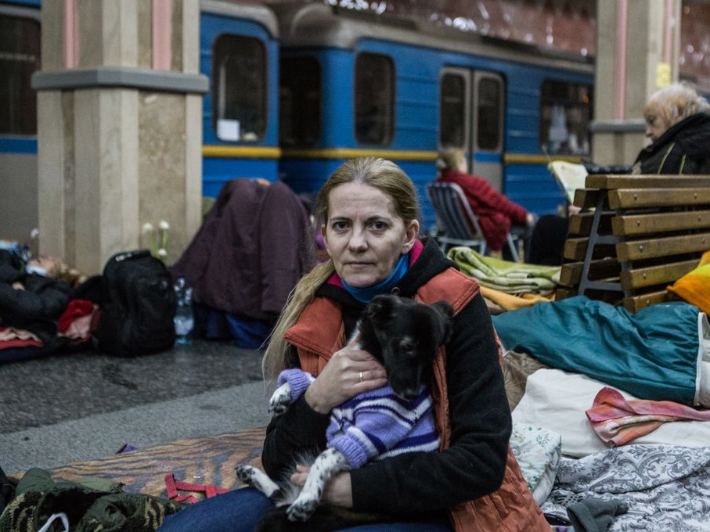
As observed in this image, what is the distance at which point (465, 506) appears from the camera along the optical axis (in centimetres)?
222

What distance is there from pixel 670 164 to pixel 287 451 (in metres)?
3.80

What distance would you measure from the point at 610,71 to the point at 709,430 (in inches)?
295

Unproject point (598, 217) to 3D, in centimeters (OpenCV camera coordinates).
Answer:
(115, -23, 464)

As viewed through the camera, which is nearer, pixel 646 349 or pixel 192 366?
pixel 646 349

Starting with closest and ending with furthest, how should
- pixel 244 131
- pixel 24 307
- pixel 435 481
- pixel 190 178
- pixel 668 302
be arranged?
pixel 435 481 → pixel 668 302 → pixel 24 307 → pixel 190 178 → pixel 244 131

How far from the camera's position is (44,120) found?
7361 millimetres

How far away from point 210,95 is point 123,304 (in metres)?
3.48

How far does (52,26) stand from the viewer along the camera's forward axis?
7.24m

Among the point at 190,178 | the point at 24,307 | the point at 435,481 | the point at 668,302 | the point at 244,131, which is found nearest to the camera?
the point at 435,481

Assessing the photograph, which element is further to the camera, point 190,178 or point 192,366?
point 190,178

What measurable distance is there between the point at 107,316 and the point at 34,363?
1.82ft

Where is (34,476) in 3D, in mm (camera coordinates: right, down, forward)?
(-1109, 728, 3401)

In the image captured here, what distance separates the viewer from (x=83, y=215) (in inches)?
280

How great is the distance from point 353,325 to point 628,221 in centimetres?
240

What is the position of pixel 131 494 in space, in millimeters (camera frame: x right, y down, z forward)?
(-720, 739, 3172)

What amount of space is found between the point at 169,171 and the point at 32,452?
3.41m

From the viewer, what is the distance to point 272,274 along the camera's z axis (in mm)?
6596

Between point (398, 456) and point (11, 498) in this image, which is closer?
point (398, 456)

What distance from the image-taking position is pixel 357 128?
11016 millimetres

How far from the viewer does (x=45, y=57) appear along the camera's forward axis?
24.1 feet

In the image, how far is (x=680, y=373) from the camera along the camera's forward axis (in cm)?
382

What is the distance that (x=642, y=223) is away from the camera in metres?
4.59
